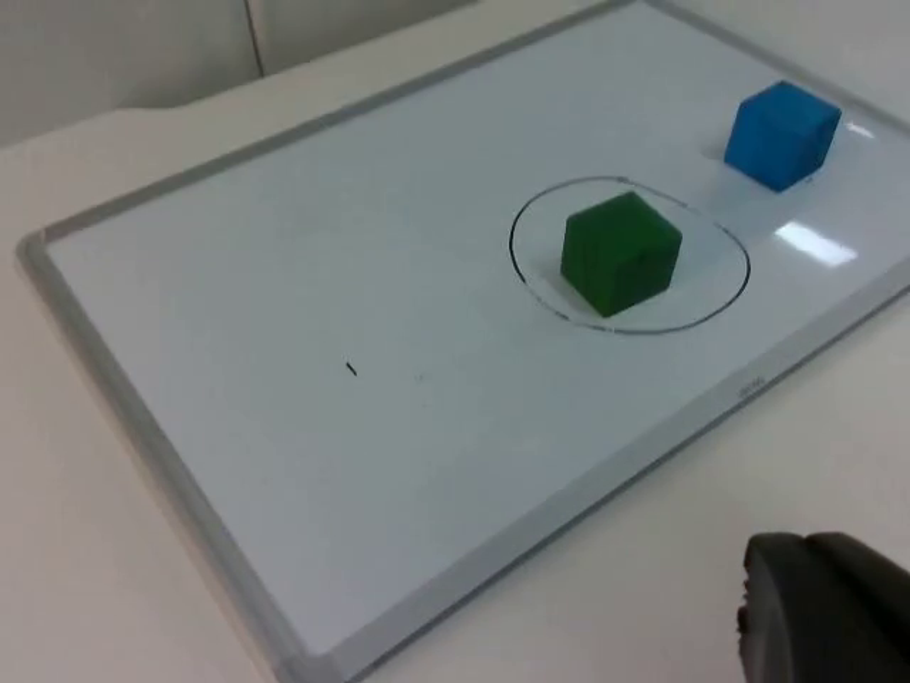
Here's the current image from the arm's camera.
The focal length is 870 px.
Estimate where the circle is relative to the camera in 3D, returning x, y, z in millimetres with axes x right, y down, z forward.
(160, -54, 557)

